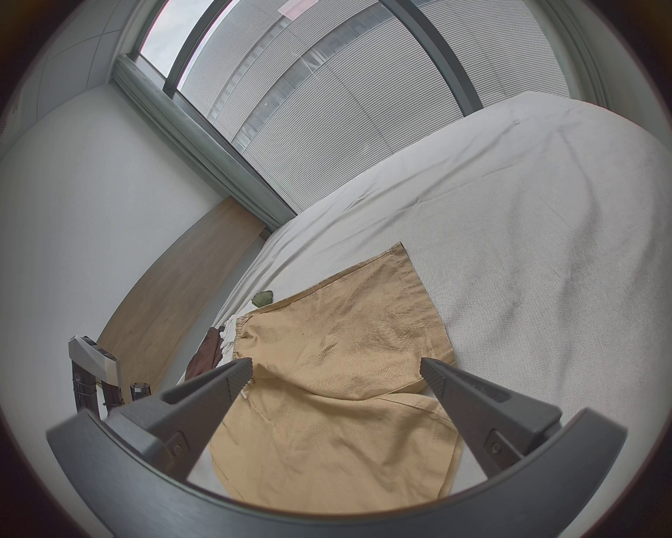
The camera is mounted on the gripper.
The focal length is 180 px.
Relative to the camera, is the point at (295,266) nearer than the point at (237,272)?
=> Yes
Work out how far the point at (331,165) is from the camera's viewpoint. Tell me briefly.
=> Around 107.2 cm.
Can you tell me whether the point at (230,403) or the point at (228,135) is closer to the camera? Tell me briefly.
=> Pretty sure it's the point at (230,403).
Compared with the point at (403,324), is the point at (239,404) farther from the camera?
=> Yes
